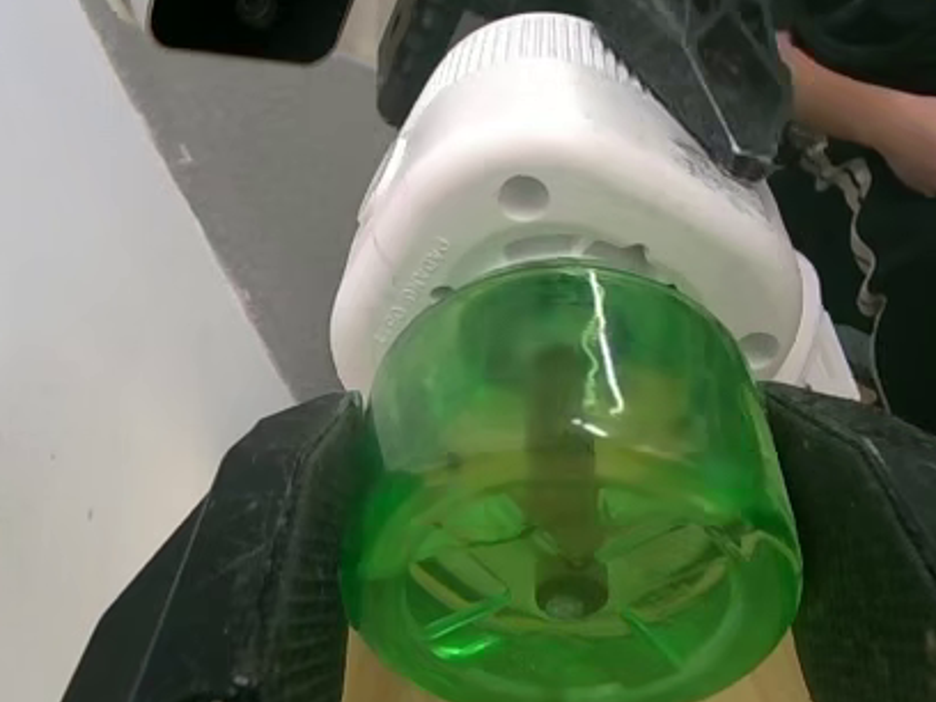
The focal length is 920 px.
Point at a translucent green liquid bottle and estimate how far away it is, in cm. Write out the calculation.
Position in the image: (572, 549)
Endpoints: (374, 462), (793, 531)
Size in the image = sqrt((793 - 374)^2 + (531 - 462)^2) = 425 px
Physical size: about 3.8 cm
Distance = focal length * physical size / size in the image = 920 * 3.8 / 425 = 8.2 cm
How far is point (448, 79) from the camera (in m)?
0.12
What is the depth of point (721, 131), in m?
0.11
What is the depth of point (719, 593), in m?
0.08
